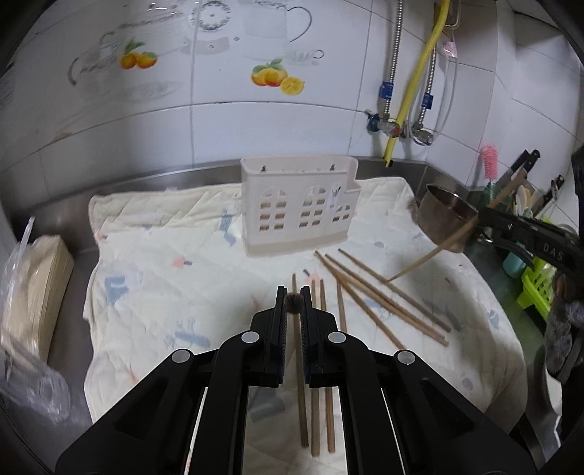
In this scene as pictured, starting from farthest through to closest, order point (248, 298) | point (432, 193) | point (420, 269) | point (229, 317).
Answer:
point (432, 193) > point (420, 269) > point (248, 298) > point (229, 317)

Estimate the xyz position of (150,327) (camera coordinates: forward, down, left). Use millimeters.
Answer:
(225, 116, 182)

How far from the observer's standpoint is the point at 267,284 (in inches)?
12.43

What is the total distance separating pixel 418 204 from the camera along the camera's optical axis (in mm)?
582

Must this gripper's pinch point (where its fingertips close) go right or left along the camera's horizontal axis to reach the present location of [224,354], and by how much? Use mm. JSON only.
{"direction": "left", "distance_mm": 22}

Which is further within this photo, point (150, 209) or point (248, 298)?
point (150, 209)

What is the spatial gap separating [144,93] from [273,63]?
0.724ft

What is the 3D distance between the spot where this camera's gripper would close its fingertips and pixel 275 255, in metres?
0.233

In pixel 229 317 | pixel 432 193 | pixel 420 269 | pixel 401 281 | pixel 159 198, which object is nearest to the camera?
pixel 229 317

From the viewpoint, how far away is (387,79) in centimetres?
36.1

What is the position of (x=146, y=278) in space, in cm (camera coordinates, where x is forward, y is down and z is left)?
(28.1, 6.3, 22.1)

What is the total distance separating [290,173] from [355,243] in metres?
0.199

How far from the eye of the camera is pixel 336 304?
0.298 meters

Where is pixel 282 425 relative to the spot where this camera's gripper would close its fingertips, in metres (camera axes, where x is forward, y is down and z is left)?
(0.035, 0.154, 0.011)

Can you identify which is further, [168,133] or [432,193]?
[432,193]

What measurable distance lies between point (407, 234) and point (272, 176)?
1.120ft

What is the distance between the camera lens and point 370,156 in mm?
512

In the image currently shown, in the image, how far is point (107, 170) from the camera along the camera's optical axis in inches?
11.19

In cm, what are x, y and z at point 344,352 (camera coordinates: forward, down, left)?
(6.5, 3.8, -1.6)

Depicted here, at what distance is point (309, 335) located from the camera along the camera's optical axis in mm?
78

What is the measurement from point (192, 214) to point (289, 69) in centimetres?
30.8

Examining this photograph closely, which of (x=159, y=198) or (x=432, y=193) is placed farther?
(x=432, y=193)

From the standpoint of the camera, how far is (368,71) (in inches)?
14.31

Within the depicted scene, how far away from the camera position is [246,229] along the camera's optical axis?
0.333 m

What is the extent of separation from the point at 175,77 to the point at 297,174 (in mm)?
257

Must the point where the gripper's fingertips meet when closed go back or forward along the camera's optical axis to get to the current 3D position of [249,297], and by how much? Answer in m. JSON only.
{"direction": "forward", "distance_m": 0.162}

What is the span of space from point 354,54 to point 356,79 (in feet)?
0.187
